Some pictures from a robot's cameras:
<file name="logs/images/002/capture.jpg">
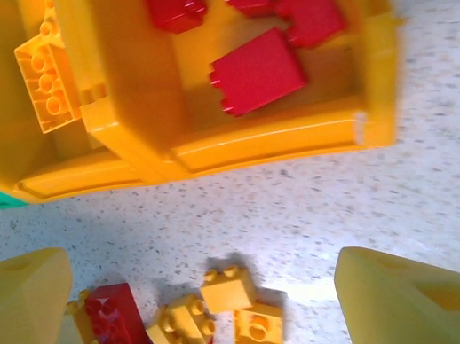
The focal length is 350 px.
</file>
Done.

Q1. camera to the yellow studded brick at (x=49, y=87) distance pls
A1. 9.7 in

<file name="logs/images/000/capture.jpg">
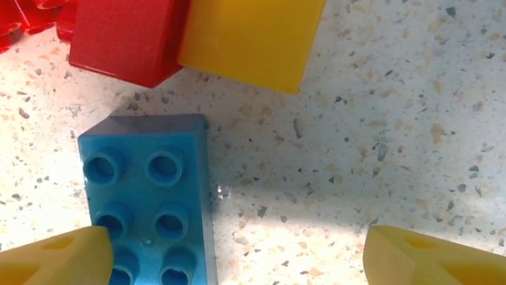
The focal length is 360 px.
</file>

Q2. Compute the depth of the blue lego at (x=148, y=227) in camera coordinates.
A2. 3.9 in

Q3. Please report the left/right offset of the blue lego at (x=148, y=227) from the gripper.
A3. left by 1.0 in

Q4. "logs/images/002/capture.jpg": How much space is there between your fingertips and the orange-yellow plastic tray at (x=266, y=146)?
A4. 3.6 in

